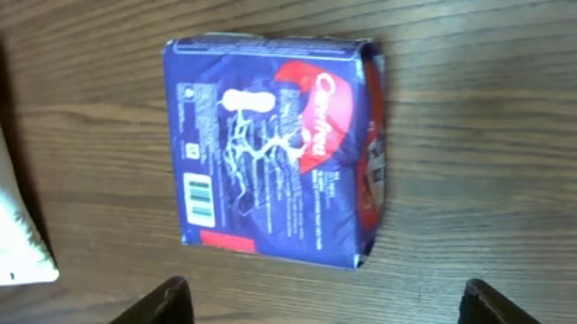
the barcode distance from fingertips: 19.7 cm
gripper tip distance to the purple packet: 16.2 cm
